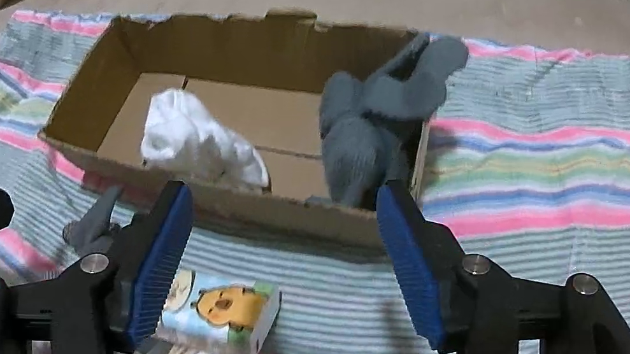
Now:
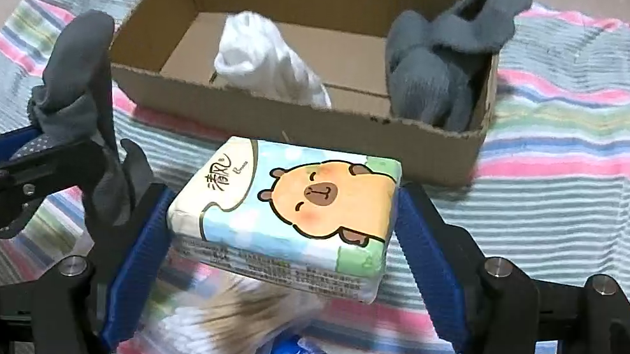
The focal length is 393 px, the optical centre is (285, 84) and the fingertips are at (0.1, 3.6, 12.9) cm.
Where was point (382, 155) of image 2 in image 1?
[305, 236]
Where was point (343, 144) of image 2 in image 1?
[273, 219]
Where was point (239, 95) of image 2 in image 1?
[167, 176]
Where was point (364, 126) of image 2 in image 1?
[285, 208]
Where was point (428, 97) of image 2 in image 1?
[354, 172]
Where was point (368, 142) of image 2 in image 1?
[292, 220]
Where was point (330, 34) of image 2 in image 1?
[266, 92]
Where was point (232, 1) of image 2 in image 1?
[170, 62]
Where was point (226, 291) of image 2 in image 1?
out of view
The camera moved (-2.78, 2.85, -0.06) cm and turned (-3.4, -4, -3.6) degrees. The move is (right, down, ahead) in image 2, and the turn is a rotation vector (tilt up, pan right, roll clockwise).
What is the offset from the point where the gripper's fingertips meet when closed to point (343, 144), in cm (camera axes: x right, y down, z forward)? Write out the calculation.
Same point in image 1: (273, 219)
Lens distortion: small
Corrected for the turn = (273, 219) rotated by (3.4, 4, 3.6) degrees = (293, 193)
Shift in x = 293 − 343 = -50 px
Pixels from centre = 293 − 285 = 8 px
Depth = (focal length × move right − pixels from centre × move ahead) / shift = (393 × (-2.78) − 8 × (-0.06)) / (-50) = (-1092.54 − (-0.48)) / (-50) = -1092.06 / (-50) = 21.8 cm
Right of the camera = (x − centre x) × depth / focal length = (343 − 285) × 21.8 / 393 = 3.2 cm
Down from the camera = (y − centre y) × depth / focal length = (144 − 84) × 21.8 / 393 = 3.3 cm
From the fingertips = (right, down, depth) − fingertips = (3.2, 3.3, 21.8) − (0.1, 3.6, 12.9) = (3.1, -0.3, 8.9) cm
Between the fingers? no
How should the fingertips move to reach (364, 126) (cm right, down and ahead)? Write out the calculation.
Same point in image 1: (285, 208)
Lens distortion: small
Corrected for the turn = (285, 208) rotated by (3.4, 4, 3.6) degrees = (305, 184)
Shift in x = 305 − 364 = -59 px
Pixels from centre = 305 − 285 = 20 px
Depth = (focal length × move right − pixels from centre × move ahead) / shift = (393 × (-2.78) − 20 × (-0.06)) / (-59) = (-1092.54 − (-1.2)) / (-59) = -1091.34 / (-59) = 18.5 cm
Right of the camera = (x − centre x) × depth / focal length = (364 − 285) × 18.5 / 393 = 3.7 cm
Down from the camera = (y − centre y) × depth / focal length = (126 − 84) × 18.5 / 393 = 2.0 cm
From the fingertips = (right, down, depth) − fingertips = (3.7, 2.0, 18.5) − (0.1, 3.6, 12.9) = (3.6, -1.6, 5.6) cm
Between the fingers? no
